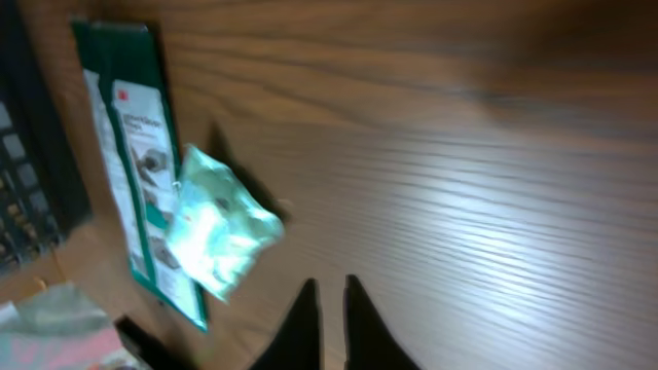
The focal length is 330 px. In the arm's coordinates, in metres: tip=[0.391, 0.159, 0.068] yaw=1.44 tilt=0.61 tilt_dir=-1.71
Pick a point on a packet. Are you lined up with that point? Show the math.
Packet: pixel (222, 229)
Where the gripper would land if lowered vertically: (423, 204)
Error right in the picture ≈ -0.119 m
Error up in the picture ≈ -0.045 m
Picture right, in the arm's axes = (cos(yaw), sin(yaw)) = (cos(1.44), sin(1.44)) = (0.130, 0.991)
Picture up, in the arm's axes = (-sin(yaw), cos(yaw)) = (-0.991, 0.130)
Move = error right × picture right + error up × picture up = -0.119 × (0.130, 0.991) + (-0.045) × (-0.991, 0.130) = (0.029, -0.124) m
Goal = tip + move = (0.391, 0.159) + (0.029, -0.124) = (0.420, 0.035) m
Length of the move = √(0.029² + (-0.124)²) = 0.127 m
Lined up (within 0.02 m)? 0.127 ≥ 0.02, so no
